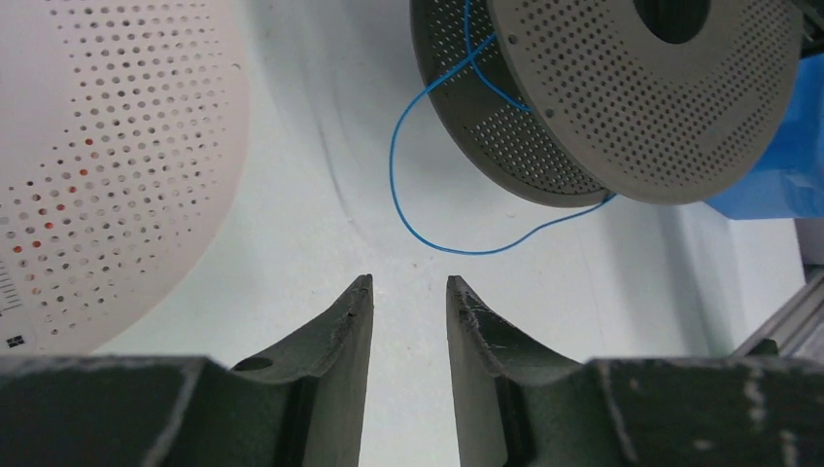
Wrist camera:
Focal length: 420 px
If the image were rotated 180 degrees, which side of the white perforated spool at (124, 88) would the grey spool at (498, 135) be on, right or left?
Answer: left
The grey spool at (498, 135) is not as close as the white perforated spool at (124, 88) to which side edge of the photo, right or left?
Answer: left
Viewed in portrait after a clockwise quarter-turn, does the blue bin at (779, 192) lie toward the top or bottom?
Answer: bottom
Were the two exactly the same model, which would appear bigger in this gripper's view, the grey spool at (498, 135) or the white perforated spool at (124, 88)?
Answer: the white perforated spool
If this photo were printed and then turned round through a full circle, which side would the blue bin at (779, 192) be on, left or right?
Answer: right
Under the rule 'ignore the white perforated spool at (124, 88) unless it is the nearer of it and the grey spool at (498, 135) to the lens', is the white perforated spool at (124, 88) ignored?
Answer: no
